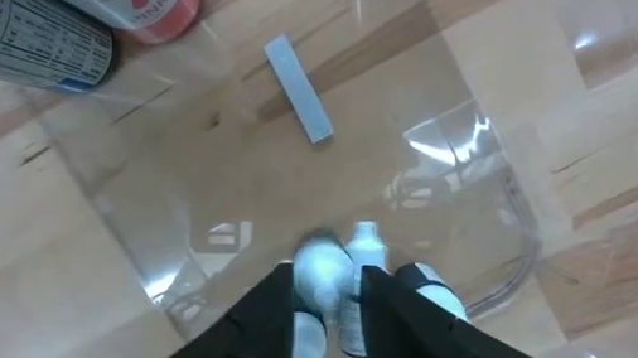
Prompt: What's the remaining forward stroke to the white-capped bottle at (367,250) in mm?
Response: 41 mm or so.

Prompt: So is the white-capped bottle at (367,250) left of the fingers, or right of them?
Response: Right, judging by the image.

